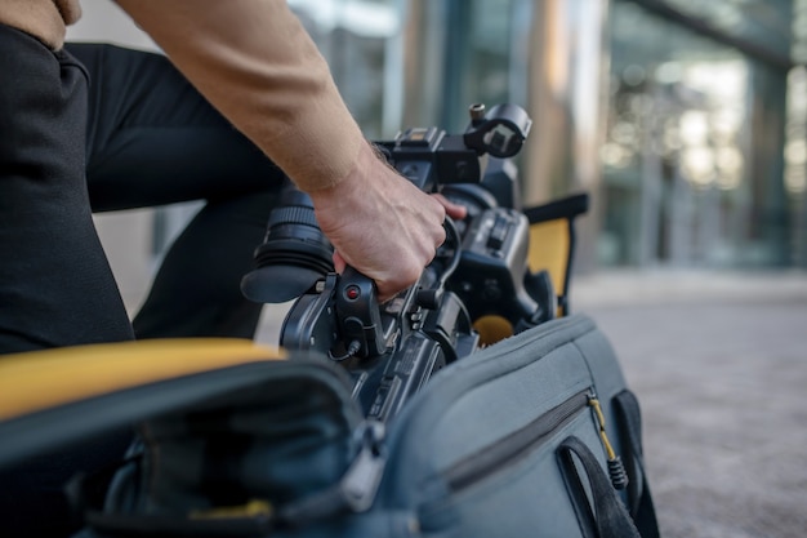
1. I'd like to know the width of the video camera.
I'd say 21.2cm.
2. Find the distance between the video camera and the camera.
That's 107.3cm.
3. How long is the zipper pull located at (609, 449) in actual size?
Best guess, 8.1cm.
